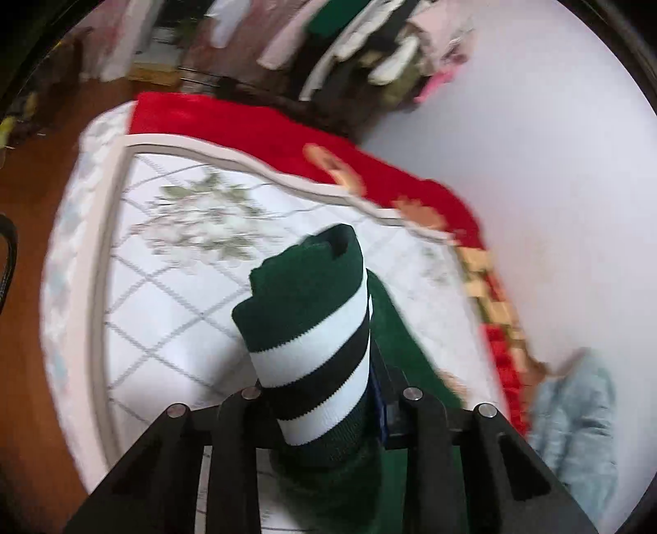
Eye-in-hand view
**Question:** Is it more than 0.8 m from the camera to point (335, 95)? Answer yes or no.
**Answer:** Yes

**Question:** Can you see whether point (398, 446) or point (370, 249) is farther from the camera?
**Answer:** Point (370, 249)

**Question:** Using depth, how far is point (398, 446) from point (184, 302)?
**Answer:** 0.206 m

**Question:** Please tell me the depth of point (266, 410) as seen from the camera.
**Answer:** 0.078 m

